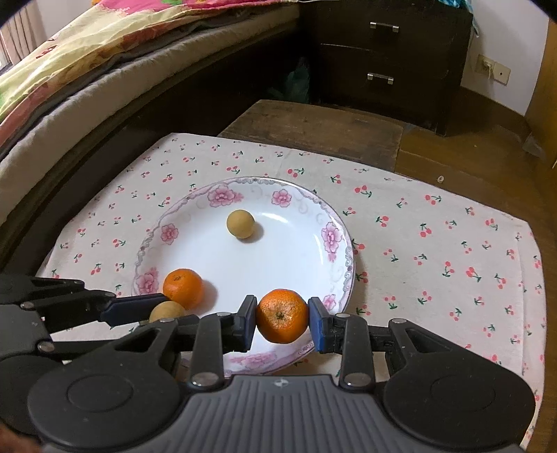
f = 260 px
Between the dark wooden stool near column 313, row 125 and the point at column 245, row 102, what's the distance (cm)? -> Straight line: 31.1 cm.
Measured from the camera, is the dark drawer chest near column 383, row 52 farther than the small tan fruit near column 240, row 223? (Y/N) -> Y.
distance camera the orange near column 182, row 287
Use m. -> It's 0.189 m away.
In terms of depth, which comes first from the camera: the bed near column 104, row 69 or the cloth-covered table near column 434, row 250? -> The cloth-covered table, I think.
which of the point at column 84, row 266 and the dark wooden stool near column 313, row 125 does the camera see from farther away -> The more distant is the dark wooden stool near column 313, row 125.
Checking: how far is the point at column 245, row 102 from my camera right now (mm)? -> It's about 598 mm away.
